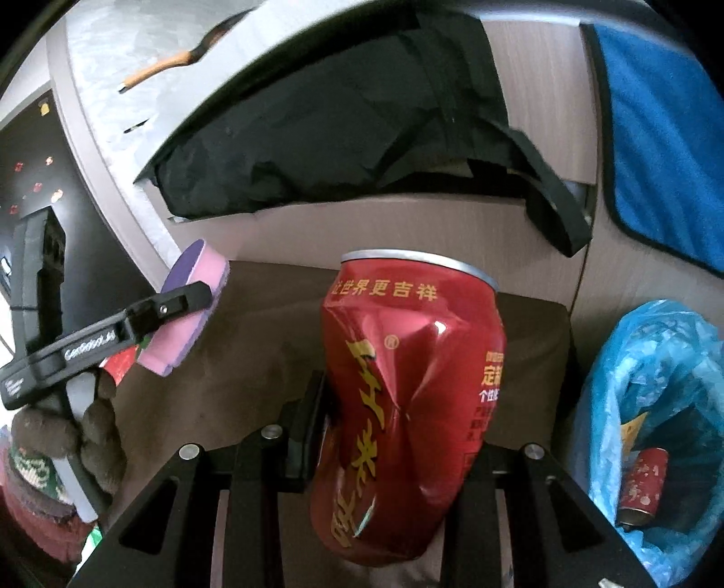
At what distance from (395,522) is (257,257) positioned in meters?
0.496

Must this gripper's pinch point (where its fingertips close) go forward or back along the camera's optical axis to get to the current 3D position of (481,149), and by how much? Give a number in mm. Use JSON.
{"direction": "forward", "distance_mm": 32}

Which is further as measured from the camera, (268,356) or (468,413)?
(268,356)

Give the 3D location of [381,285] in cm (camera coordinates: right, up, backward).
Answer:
(0.5, 0.5, -7.2)

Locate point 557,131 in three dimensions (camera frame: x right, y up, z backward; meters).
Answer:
(0.140, 0.125, -0.130)

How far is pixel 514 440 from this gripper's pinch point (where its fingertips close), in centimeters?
13.3

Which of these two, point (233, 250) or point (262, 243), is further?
point (233, 250)

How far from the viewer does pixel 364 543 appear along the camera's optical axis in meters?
0.064

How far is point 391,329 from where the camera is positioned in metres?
0.065

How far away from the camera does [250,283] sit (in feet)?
1.410

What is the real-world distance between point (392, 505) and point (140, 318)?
0.138 meters

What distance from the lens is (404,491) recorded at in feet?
0.199

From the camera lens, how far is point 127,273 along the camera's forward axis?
4.531ft

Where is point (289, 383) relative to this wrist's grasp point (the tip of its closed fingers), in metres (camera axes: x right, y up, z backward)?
(-0.071, -0.040, -0.135)

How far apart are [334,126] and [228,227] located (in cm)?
33.4

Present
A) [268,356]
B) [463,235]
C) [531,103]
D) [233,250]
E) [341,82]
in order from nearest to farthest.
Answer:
[531,103], [341,82], [463,235], [268,356], [233,250]

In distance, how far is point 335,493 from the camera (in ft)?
0.259

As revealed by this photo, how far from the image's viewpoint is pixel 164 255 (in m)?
0.683

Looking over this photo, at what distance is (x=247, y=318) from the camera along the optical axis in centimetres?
36.3

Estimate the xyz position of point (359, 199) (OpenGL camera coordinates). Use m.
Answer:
(-0.001, 0.115, -0.284)

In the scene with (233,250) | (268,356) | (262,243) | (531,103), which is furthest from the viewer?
(233,250)

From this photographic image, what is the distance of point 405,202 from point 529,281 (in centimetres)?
14.6

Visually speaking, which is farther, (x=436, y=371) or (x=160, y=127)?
(x=160, y=127)

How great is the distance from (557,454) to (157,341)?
301 mm

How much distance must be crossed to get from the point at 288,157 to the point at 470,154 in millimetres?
188

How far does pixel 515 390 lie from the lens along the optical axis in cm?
19.3

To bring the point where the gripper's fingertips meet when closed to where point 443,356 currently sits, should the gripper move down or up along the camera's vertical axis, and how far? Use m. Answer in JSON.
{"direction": "up", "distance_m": 0.025}
